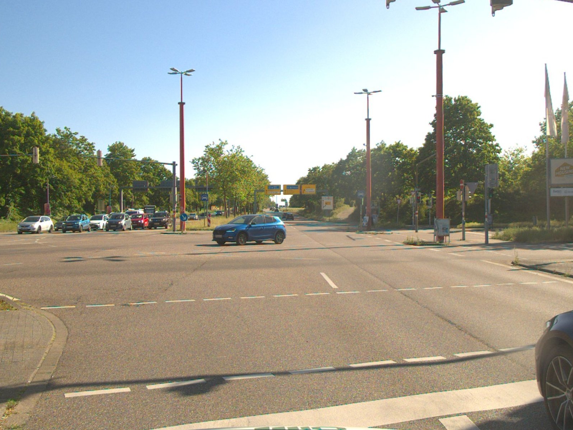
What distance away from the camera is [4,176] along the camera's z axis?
61.5m

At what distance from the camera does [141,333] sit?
301 inches

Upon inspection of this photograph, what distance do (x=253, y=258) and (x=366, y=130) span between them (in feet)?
123

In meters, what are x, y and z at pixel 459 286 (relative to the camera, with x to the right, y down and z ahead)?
(3.80, 1.50, 12.85)

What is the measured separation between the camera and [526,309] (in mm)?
9857

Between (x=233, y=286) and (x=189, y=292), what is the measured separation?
1209 mm

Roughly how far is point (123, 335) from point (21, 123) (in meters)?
63.2

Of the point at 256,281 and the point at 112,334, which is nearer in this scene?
the point at 112,334

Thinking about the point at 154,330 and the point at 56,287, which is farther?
the point at 56,287

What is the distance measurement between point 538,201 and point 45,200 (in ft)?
205

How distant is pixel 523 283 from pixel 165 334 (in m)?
9.25

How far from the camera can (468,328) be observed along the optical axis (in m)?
8.07

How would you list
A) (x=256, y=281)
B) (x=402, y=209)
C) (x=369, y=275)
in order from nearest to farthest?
(x=256, y=281) → (x=369, y=275) → (x=402, y=209)

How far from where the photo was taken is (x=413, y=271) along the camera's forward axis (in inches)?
627

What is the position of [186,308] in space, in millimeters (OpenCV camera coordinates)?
(-1670, 1485, 9615)

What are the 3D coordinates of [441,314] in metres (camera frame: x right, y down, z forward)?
(2.47, 1.51, 9.32)

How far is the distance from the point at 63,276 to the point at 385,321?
343 inches

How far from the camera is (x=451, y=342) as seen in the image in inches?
284

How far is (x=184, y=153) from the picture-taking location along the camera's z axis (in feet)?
156

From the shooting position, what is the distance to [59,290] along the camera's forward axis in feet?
38.3

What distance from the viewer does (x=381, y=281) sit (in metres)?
13.6

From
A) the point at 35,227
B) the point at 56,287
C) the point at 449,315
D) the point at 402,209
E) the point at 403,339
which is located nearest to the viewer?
the point at 403,339

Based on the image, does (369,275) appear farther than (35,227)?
No
